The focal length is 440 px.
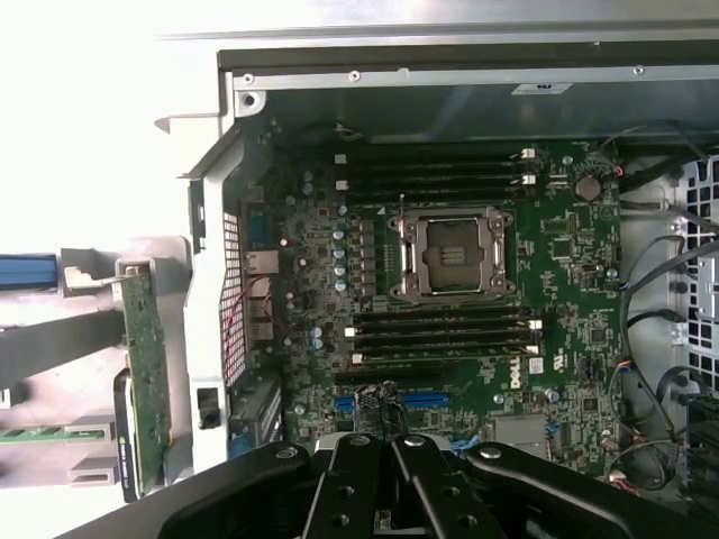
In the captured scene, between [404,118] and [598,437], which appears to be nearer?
[404,118]

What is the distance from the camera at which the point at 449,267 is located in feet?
1.18

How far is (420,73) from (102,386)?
1.149 ft

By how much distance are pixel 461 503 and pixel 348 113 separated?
248 millimetres

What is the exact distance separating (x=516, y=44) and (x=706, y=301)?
0.725 feet

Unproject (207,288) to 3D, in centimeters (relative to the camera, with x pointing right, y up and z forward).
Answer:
(-7.3, -0.6, 21.4)

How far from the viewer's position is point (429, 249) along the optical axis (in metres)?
0.36

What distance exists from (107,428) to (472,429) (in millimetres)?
296

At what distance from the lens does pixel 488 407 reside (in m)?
0.37

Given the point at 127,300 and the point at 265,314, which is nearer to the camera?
the point at 127,300

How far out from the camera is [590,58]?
0.21 metres

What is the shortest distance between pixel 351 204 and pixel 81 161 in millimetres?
231

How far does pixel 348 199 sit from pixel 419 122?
0.08 meters

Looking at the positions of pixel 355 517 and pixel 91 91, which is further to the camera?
pixel 91 91

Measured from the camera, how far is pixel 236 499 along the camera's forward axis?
0.287 ft

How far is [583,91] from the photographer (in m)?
0.25

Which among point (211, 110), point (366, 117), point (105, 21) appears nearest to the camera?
point (211, 110)

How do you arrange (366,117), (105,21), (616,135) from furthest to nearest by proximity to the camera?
1. (105,21)
2. (616,135)
3. (366,117)

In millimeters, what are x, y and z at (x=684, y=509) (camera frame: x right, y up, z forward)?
(259, -186, 347)

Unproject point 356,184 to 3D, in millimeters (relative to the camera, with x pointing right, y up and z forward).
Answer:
(-1, 71, 351)

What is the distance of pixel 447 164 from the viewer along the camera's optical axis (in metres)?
0.36

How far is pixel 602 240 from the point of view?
14.40 inches

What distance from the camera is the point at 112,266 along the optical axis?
1.213 ft
